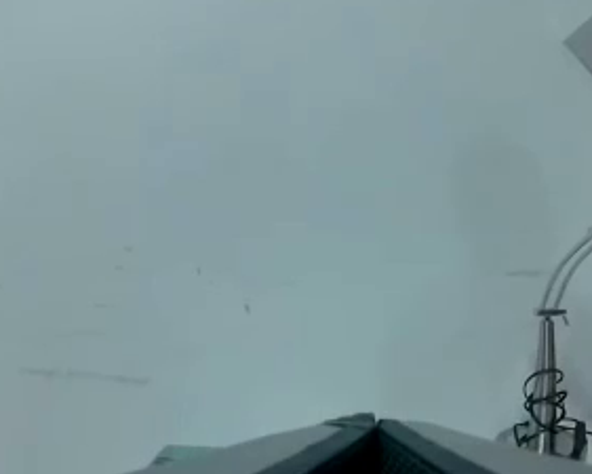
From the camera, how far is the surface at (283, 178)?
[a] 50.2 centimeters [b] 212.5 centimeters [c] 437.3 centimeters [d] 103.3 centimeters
a
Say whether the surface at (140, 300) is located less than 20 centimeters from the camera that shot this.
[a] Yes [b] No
b
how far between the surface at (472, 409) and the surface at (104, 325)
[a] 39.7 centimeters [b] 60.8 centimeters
b
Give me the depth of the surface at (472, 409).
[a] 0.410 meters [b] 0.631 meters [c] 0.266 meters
a
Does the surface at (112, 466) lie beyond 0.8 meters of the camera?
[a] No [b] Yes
a
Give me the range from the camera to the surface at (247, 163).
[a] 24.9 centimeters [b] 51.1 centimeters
b
